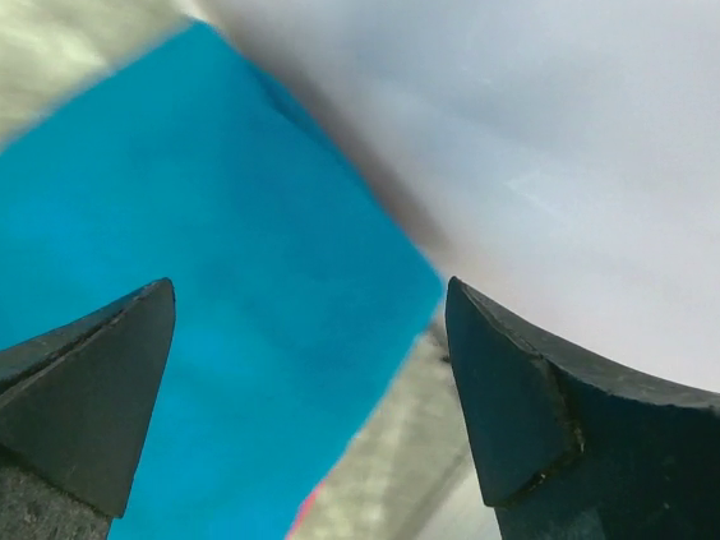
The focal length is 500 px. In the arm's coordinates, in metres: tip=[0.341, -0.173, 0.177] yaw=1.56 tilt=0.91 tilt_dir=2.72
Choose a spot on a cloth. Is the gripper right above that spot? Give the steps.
Cloth: at (185, 170)
Going straight down, the gripper lands at: (218, 256)
Gap right in the image ≈ -0.011 m
Gap up in the image ≈ 0.042 m
Image right, in the arm's axes = (cos(yaw), sin(yaw)) = (cos(1.56), sin(1.56)) = (0.011, 1.000)
Image up, in the arm's axes = (-sin(yaw), cos(yaw)) = (-1.000, 0.011)
Move = gap right × image right + gap up × image up = -0.011 × (0.011, 1.000) + 0.042 × (-1.000, 0.011) = (-0.042, -0.011) m
Goal = tip + move = (0.341, -0.173) + (-0.042, -0.011) = (0.299, -0.184) m
Length of the move = √((-0.042)² + (-0.011)²) = 0.043 m
Lined up (within 0.02 m)? 0.043 ≥ 0.02, so no
